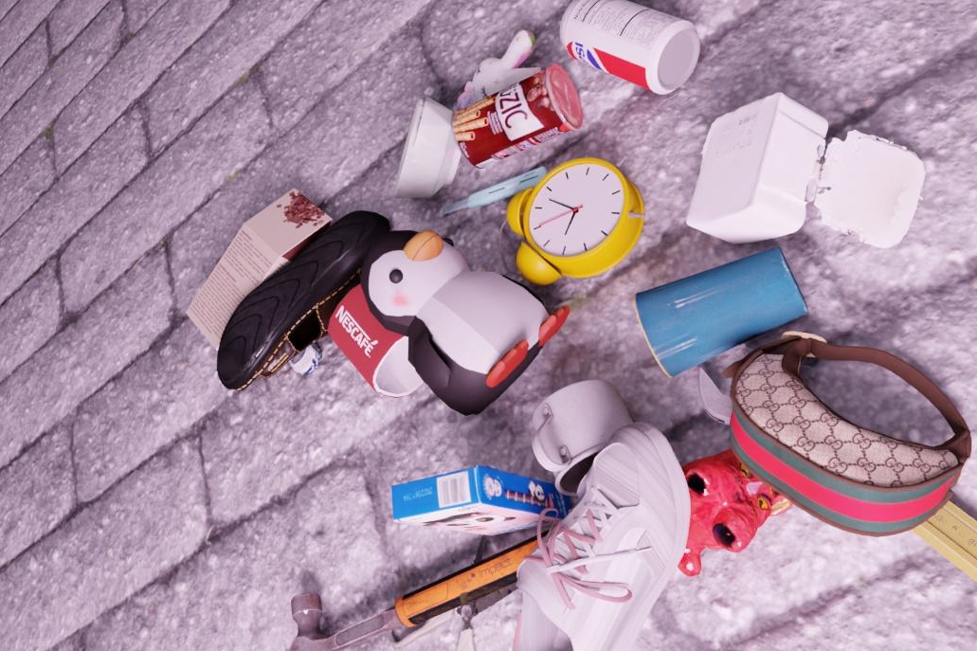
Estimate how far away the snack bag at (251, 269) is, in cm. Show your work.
Edges: (311, 200), (197, 327)
Physical span across the view ≈ 21.3 cm
Apparent span = √((311 - 197)² + (327 - 200)²) = 171 px
Focal length ≈ 870 px
Depth = focal length × physical span / apparent span = 870 × 21.3 / 171 = 108.4 cm
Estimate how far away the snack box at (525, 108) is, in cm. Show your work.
Edges: (459, 149), (577, 91)
Physical span across the view ≈ 13.8 cm
Apparent span = √((577 - 459)² + (149 - 91)²) = 131 px
Depth = focal length × physical span / apparent span = 870 × 13.8 / 131 = 91.6 cm
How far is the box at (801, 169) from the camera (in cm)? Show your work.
Edges: (699, 172), (925, 172)
Physical span across the view ≈ 18.6 cm
Apparent span = 925 - 699 = 226 px
Depth = focal length × physical span / apparent span = 870 × 18.6 / 226 = 71.6 cm
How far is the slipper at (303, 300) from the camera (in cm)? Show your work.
Edges: (218, 374), (389, 222)
Physical span across the view ≈ 26.6 cm
Apparent span = √((389 - 218)² + (374 - 222)²) = 229 px
Depth = focal length × physical span / apparent span = 870 × 26.6 / 229 = 101.1 cm
